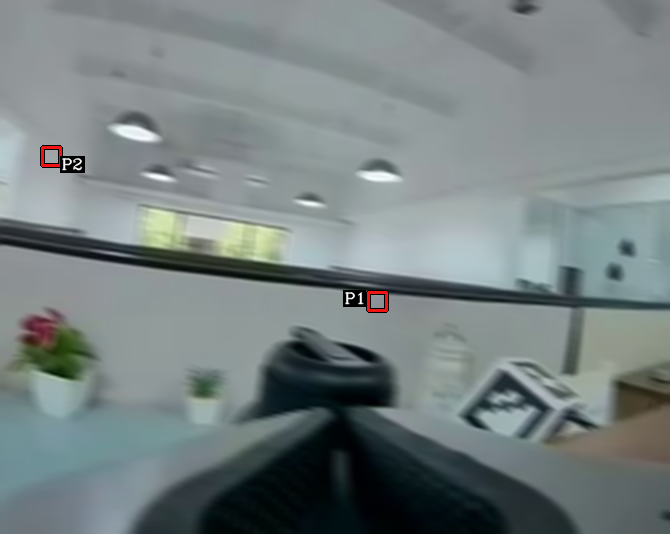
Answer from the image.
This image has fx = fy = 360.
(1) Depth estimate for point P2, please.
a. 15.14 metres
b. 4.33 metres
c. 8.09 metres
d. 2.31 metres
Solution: b
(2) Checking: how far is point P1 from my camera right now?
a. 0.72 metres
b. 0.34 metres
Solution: a
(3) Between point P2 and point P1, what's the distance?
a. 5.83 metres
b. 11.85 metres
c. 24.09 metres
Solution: a
